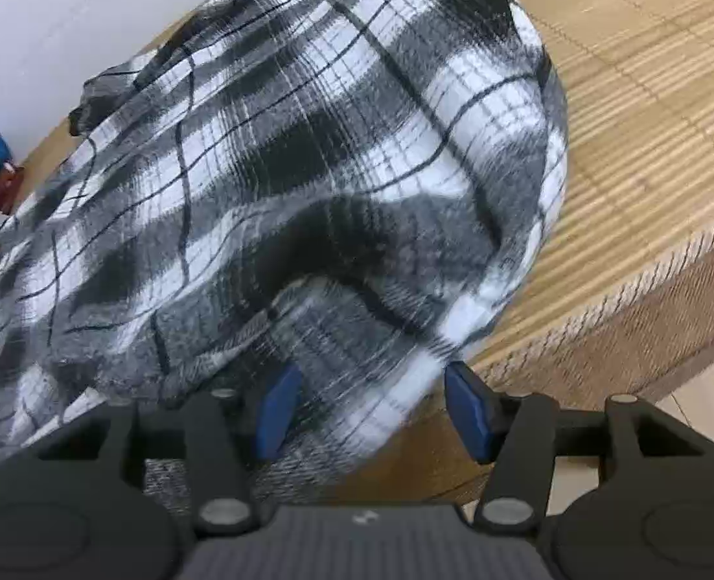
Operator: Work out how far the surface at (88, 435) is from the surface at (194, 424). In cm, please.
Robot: 2.3 cm
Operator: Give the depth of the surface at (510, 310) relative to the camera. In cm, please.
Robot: 16.6 cm
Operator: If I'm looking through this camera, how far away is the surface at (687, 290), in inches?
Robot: 5.9 in
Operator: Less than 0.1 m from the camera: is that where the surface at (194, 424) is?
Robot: yes
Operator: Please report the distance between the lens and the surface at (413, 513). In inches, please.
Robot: 2.4 in
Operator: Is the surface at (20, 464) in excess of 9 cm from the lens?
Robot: no
